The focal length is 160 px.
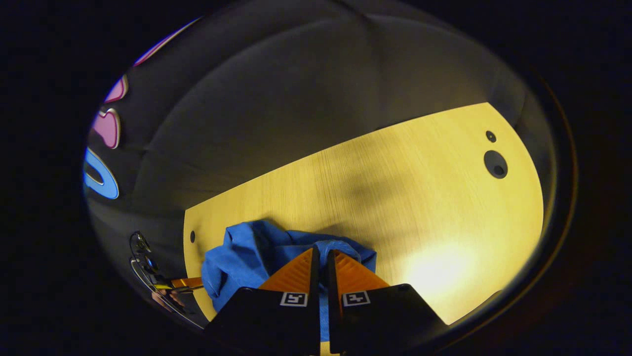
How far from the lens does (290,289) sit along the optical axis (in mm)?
70

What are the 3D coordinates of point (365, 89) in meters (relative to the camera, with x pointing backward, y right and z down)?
(-0.163, 0.062, -0.134)

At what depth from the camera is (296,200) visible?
0.279 meters

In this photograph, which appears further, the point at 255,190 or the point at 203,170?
the point at 255,190

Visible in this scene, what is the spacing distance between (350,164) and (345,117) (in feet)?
0.291

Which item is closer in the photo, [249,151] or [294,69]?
[294,69]

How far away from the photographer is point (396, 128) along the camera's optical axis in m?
0.246

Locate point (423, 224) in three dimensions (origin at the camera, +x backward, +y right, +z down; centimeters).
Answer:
(-17.0, 14.2, 6.4)

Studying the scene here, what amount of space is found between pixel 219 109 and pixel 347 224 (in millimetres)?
246

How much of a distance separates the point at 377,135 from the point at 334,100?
121mm

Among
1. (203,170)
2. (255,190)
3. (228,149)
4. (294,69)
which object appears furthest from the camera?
(255,190)

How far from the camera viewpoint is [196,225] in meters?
0.417

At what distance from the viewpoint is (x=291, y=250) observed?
19.8 cm

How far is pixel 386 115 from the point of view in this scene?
0.735 ft

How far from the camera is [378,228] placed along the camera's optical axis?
199mm

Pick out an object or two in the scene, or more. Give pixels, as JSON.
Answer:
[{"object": "garment", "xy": [247, 257]}]

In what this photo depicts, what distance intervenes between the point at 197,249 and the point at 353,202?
0.531 meters

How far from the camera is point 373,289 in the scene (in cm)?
6.1
